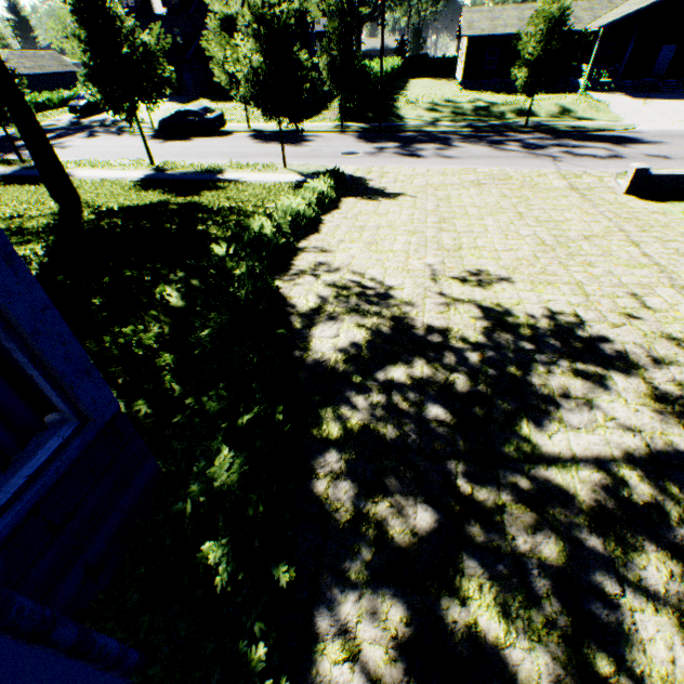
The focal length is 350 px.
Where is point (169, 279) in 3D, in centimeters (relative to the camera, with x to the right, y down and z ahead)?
(-293, -106, 589)

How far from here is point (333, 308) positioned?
18.6 feet

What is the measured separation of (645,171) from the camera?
452 inches

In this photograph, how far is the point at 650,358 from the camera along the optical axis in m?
4.53

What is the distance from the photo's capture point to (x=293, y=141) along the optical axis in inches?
863

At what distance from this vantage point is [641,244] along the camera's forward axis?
7.91 m

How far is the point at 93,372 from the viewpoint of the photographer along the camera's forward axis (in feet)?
6.77

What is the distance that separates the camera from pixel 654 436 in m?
3.65

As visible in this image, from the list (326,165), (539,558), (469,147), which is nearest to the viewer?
(539,558)

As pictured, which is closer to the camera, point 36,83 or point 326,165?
point 326,165

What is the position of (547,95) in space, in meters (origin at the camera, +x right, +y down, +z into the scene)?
(17.36, -20.83, 29.15)

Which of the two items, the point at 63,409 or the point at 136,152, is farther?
the point at 136,152

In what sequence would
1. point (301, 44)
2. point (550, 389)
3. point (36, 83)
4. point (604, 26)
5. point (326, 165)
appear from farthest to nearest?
point (36, 83)
point (301, 44)
point (604, 26)
point (326, 165)
point (550, 389)

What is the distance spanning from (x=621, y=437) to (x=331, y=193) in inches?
424

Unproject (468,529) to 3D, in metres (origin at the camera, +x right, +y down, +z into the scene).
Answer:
(1.10, 1.63, 3.01)

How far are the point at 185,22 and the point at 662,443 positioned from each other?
170 ft

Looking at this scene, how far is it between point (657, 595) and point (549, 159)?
18.8 m

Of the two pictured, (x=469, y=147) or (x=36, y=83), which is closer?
(x=469, y=147)

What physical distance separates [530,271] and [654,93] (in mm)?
36220

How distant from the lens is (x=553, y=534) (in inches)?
117

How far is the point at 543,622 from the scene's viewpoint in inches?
98.9

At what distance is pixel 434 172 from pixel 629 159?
30.5 feet

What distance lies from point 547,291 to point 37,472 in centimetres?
682
